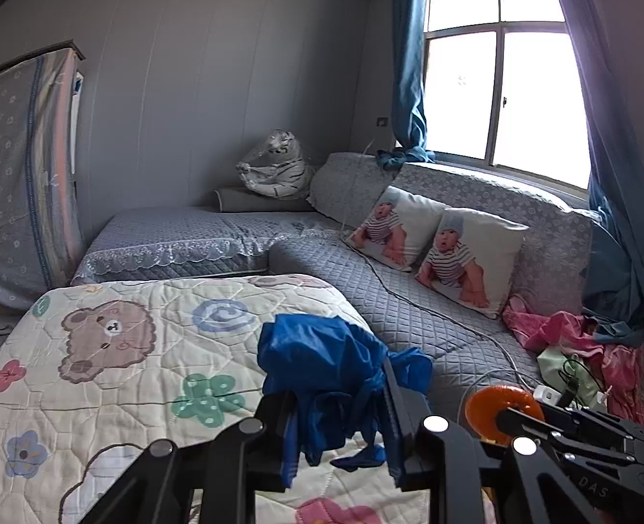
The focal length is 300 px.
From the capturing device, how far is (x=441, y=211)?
4.129ft

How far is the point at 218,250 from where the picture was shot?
4.410 feet

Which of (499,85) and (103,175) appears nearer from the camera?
(499,85)

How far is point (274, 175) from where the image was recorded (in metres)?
2.110

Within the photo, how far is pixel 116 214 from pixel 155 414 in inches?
84.00

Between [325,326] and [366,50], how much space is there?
293.8cm

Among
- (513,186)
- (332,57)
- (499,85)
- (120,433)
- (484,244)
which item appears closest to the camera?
(120,433)

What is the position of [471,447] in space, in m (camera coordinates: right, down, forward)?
(0.039, 0.048, 0.060)

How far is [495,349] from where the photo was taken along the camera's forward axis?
71.4cm

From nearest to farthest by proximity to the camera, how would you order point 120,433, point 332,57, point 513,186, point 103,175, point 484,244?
point 120,433, point 484,244, point 513,186, point 103,175, point 332,57

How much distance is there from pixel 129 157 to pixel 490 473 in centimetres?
238.7

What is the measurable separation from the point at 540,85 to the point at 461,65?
0.629 meters

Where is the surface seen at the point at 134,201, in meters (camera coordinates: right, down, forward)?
(-1.396, -0.484, 1.884)

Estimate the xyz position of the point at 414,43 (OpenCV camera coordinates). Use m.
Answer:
(0.606, -1.562, 1.615)

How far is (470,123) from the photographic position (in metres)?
1.663

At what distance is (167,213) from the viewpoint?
1816mm

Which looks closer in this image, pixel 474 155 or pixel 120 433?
pixel 120 433

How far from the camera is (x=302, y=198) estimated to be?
88.71 inches

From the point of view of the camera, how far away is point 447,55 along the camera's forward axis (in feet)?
5.578

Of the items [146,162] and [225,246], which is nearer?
[225,246]

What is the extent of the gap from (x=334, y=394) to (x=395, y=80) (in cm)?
212.7

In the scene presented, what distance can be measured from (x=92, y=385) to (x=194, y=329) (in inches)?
7.97

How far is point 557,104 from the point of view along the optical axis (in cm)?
113.8
